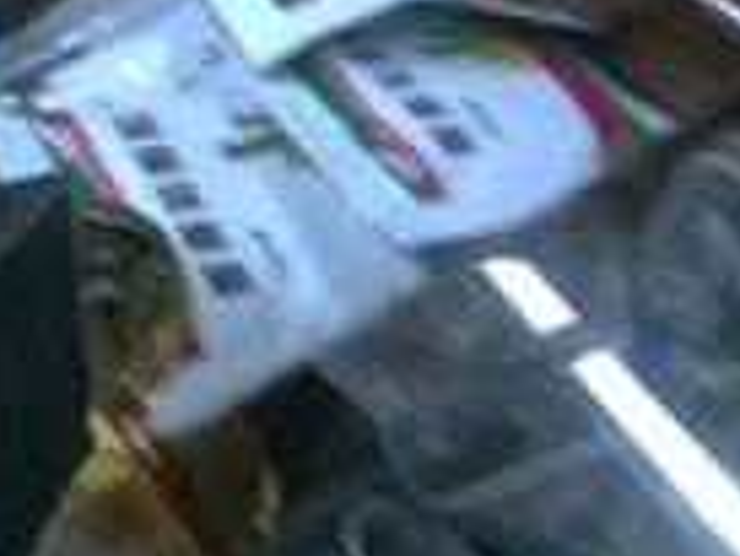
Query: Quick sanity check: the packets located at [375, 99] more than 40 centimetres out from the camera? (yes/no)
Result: No.
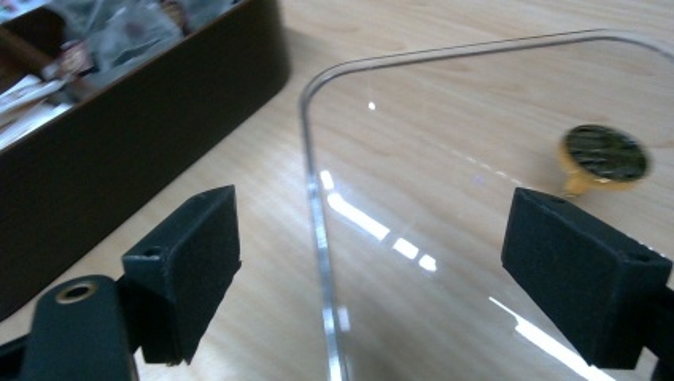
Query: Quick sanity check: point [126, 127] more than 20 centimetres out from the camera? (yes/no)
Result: No.
